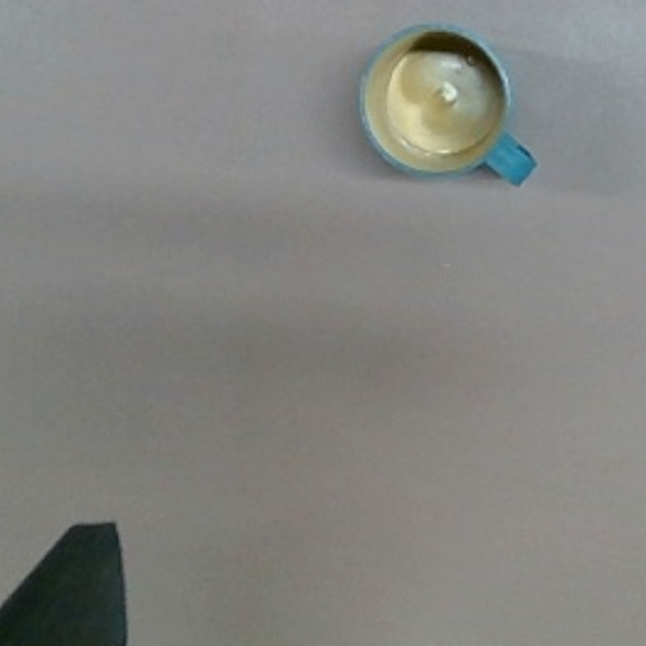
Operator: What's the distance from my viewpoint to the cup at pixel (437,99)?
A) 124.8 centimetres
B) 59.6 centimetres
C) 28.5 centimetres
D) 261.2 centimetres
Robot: B
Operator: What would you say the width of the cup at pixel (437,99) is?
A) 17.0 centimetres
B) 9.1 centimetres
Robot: B
